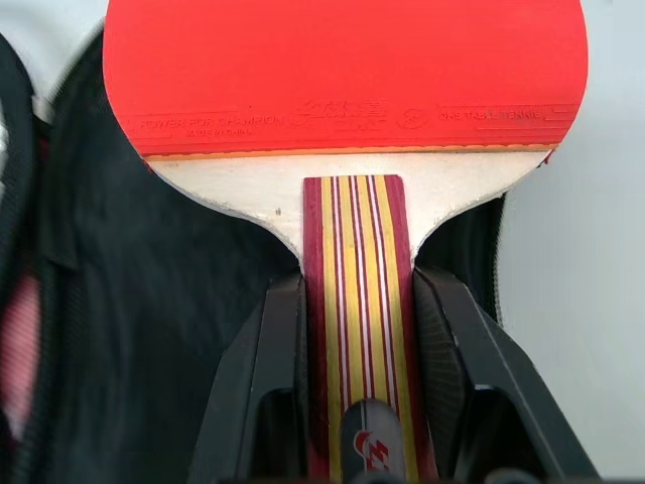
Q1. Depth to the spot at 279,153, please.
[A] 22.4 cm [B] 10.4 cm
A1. B

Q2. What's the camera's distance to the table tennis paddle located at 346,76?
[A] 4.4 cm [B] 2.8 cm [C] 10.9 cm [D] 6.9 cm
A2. C

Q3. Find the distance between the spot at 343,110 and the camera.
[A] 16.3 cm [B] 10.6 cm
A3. B

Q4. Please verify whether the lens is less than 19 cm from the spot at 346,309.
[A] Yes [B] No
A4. A

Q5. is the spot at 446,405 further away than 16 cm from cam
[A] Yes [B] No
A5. B

